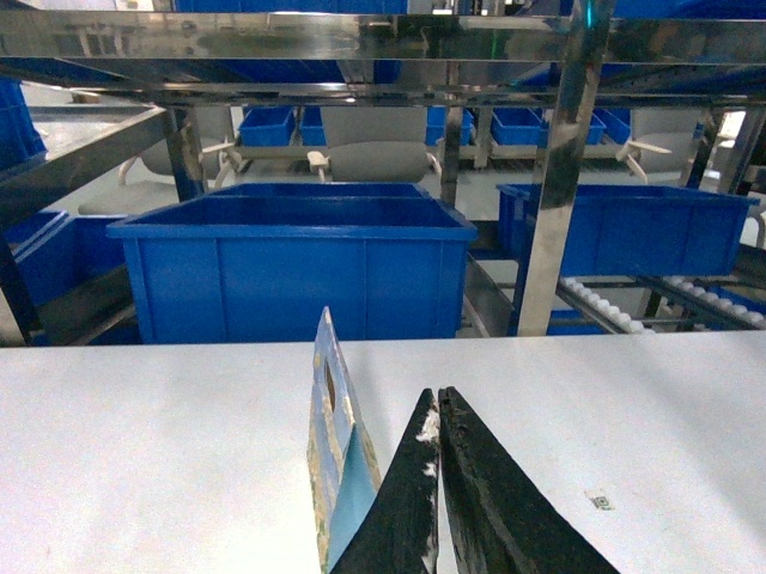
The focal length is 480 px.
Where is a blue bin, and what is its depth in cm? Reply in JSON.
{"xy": [230, 269], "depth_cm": 61.8}
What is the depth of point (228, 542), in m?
0.35
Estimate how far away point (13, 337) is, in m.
0.58
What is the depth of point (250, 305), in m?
0.64
